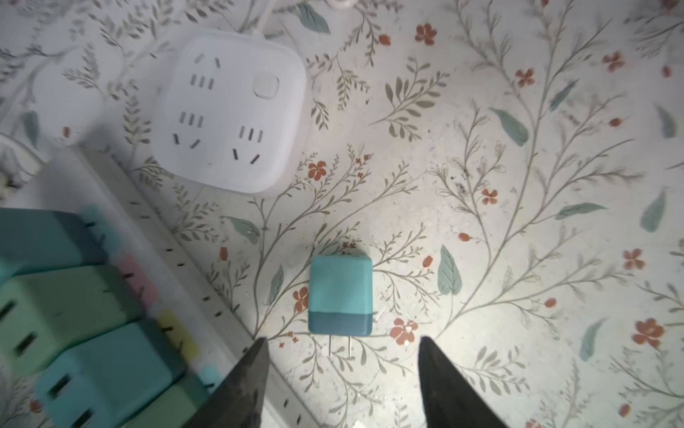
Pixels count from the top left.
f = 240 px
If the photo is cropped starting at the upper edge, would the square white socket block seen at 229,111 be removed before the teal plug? yes
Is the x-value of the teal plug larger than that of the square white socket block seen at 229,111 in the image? yes
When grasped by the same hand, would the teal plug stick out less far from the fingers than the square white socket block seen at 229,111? yes
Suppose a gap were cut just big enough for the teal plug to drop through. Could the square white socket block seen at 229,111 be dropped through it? no
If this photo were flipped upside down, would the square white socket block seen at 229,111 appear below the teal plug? yes
